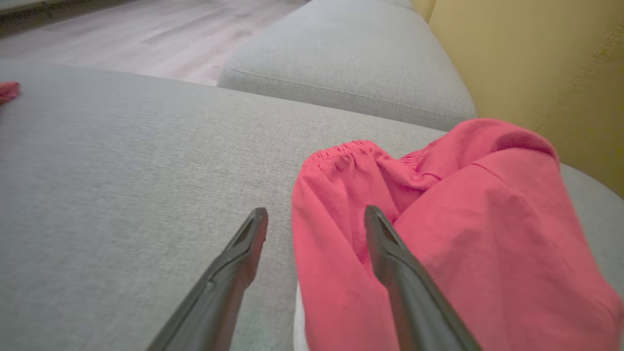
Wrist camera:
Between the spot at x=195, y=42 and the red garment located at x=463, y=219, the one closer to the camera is the red garment located at x=463, y=219.
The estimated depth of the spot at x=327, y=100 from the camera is forty-six centimetres.
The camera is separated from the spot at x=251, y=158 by twenty-two centimetres.
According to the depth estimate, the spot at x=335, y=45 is fifty-three centimetres from the camera.
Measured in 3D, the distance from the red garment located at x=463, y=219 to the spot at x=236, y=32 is two hundred two centimetres.
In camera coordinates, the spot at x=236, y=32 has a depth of one hundred sixty-six centimetres.
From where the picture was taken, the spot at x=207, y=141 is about twenty-three centimetres away.
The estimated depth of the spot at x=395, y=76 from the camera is forty-eight centimetres.
